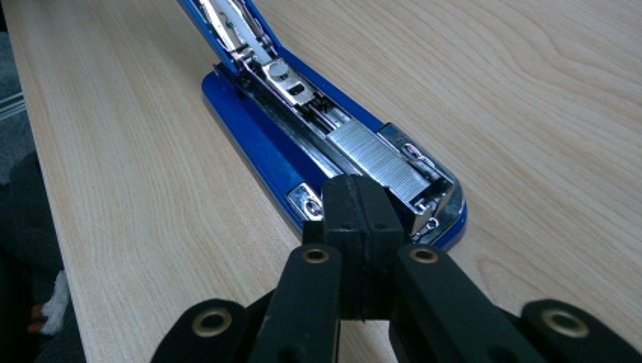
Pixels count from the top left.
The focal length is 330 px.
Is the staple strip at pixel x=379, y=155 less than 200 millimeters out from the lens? Yes
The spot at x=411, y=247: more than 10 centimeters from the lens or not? No
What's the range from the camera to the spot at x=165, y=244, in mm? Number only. 131
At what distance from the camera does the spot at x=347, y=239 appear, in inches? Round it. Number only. 3
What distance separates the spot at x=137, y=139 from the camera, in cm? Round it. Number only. 16
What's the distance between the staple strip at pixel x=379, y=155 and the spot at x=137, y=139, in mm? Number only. 124
